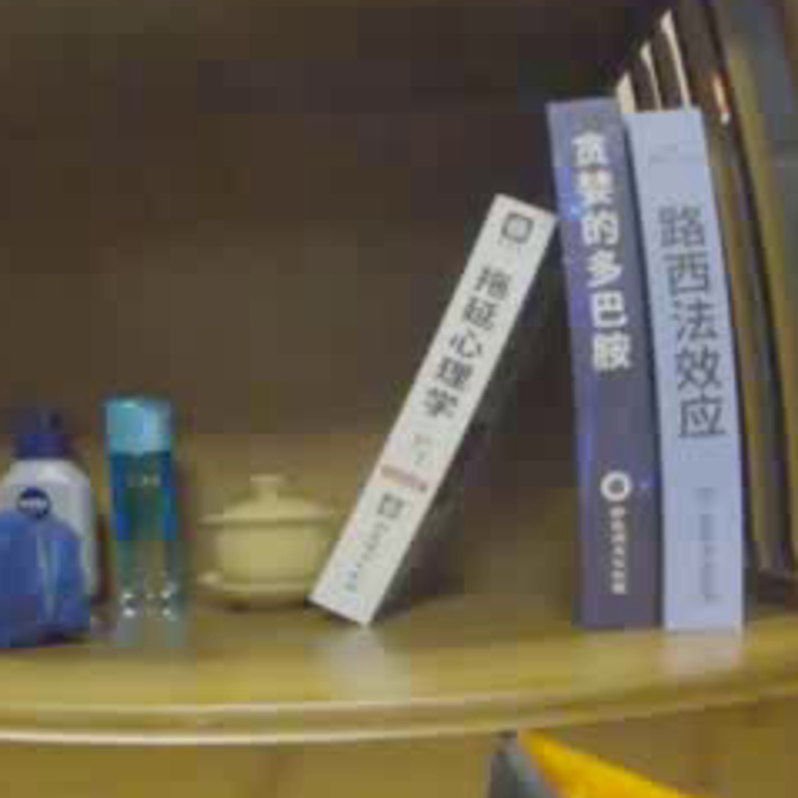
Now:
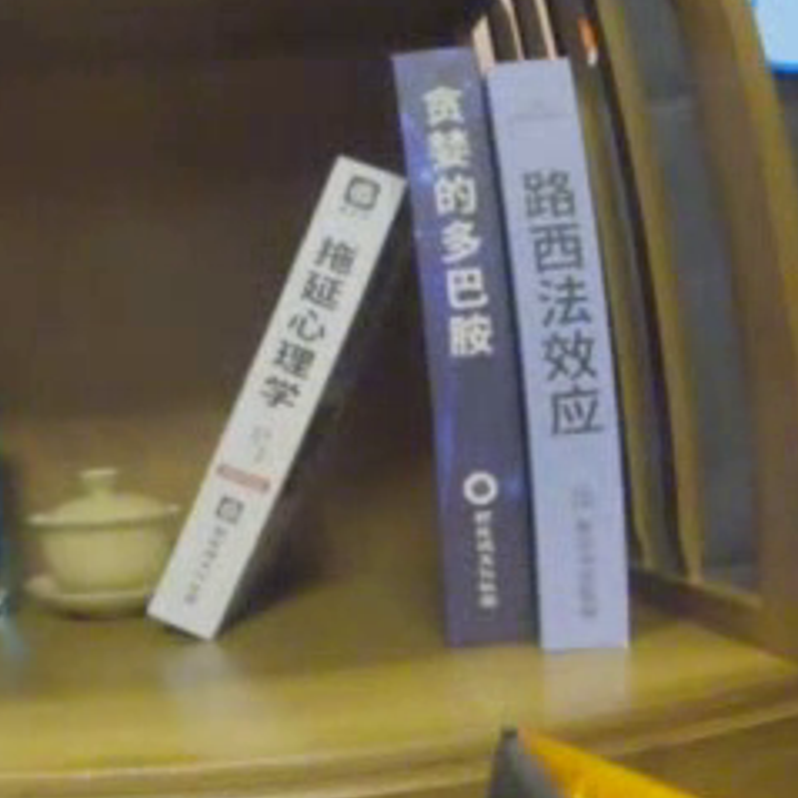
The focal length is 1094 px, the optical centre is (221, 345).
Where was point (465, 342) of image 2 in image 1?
[606, 356]
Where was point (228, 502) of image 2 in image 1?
[389, 499]
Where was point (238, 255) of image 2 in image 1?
[405, 281]
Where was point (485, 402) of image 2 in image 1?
[622, 409]
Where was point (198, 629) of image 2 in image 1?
[355, 614]
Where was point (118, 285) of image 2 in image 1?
[293, 310]
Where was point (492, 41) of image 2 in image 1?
[634, 93]
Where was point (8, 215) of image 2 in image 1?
[194, 244]
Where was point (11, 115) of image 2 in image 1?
[198, 153]
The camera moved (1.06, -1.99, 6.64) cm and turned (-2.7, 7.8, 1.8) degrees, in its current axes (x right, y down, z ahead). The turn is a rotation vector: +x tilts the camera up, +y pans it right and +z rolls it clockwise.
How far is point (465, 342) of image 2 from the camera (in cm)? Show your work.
Match in image 1: (606, 356)
Lens distortion: too large to triangulate
Depth ≈ 45.0 cm
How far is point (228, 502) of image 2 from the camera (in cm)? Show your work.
Match in image 1: (389, 499)
Lens distortion: too large to triangulate
Depth ≈ 52.5 cm
